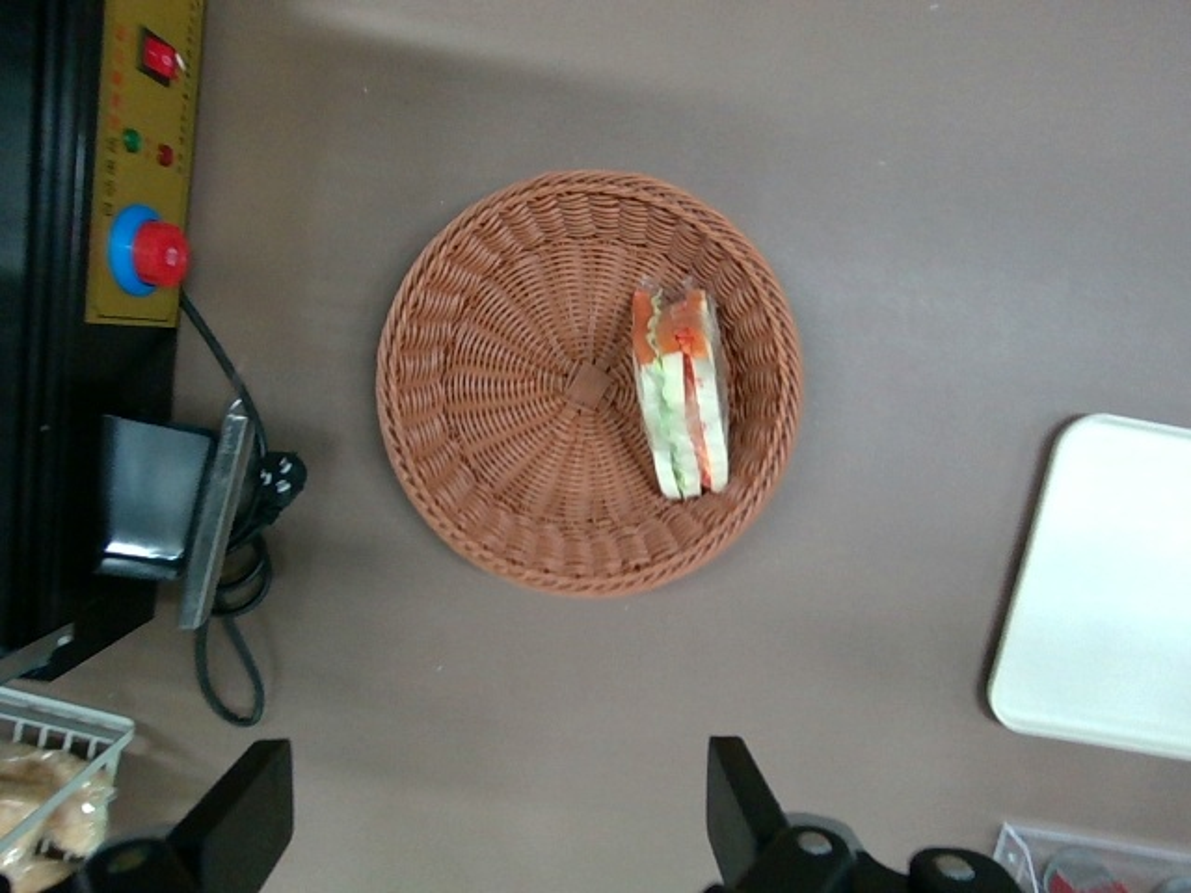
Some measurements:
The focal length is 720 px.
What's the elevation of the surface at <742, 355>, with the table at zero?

0.020 m

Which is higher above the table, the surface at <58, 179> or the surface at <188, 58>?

The surface at <58, 179>

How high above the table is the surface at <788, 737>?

0.000 m

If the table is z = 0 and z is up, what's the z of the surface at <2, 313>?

0.147 m

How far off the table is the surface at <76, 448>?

0.106 m

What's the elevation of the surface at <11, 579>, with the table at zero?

0.143 m

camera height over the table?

0.551 m

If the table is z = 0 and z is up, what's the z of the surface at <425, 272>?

0.052 m

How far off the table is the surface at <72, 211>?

0.127 m

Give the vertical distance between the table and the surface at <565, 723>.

0.000 m

